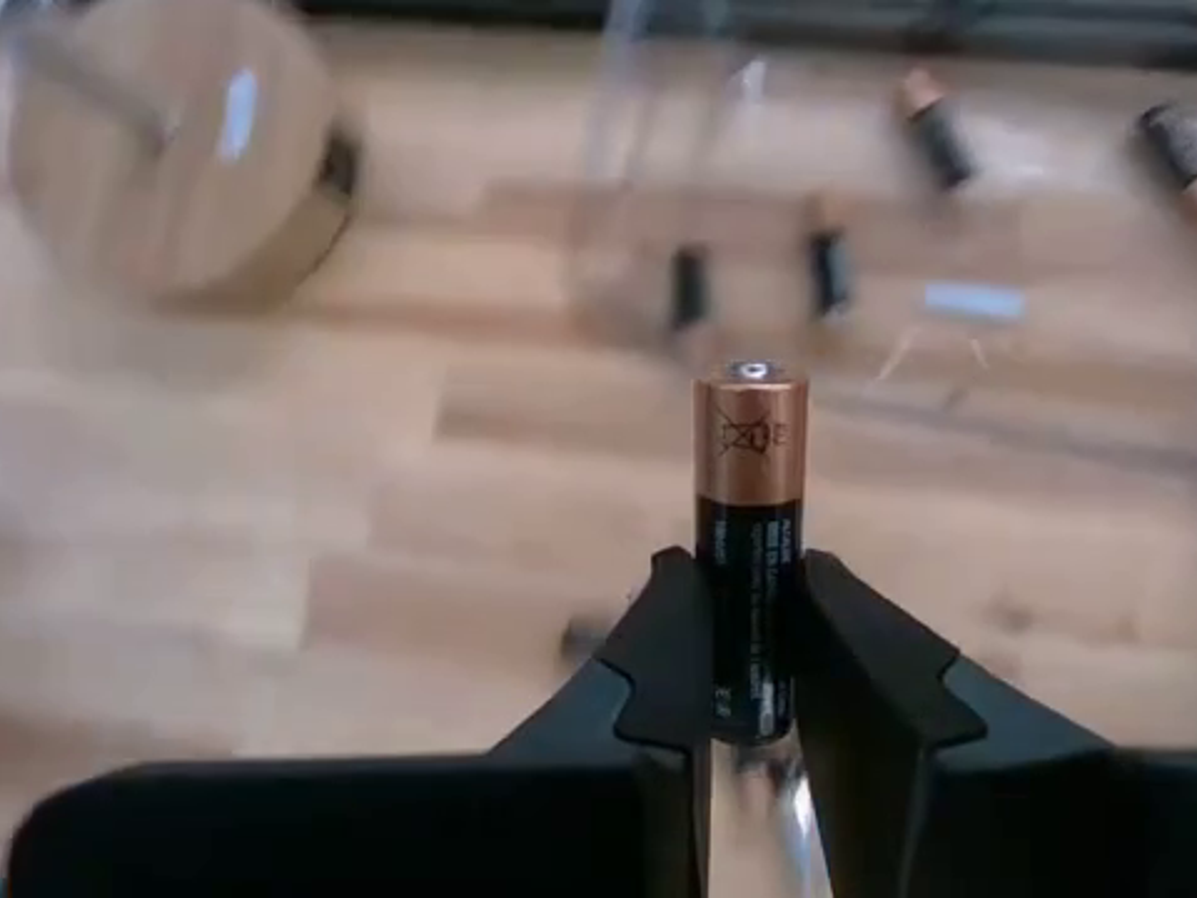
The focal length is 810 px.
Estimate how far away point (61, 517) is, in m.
0.36
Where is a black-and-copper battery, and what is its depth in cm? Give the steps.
Position in the image: (751, 397)
Opposite edges: (751, 362), (751, 744)
Apparent size = 744 - 362 = 382 px
True size ~ 4.6 cm
Distance from the camera = focal length * true size / apparent size = 810 * 4.6 / 382 = 9.8 cm
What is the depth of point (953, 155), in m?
0.34
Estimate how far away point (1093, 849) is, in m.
0.04
